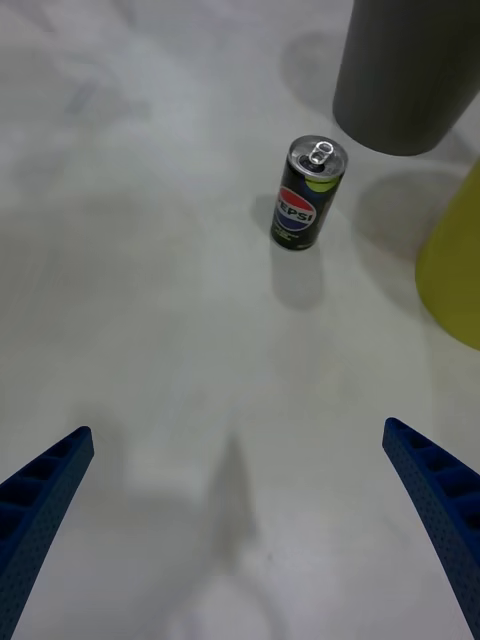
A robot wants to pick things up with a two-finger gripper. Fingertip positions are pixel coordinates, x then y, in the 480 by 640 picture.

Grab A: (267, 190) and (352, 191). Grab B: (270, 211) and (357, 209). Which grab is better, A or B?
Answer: A

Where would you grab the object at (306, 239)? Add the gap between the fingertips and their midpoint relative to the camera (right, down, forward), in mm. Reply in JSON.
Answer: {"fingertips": [[271, 169], [347, 195]], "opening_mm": 72, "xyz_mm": [66, -127, 354]}

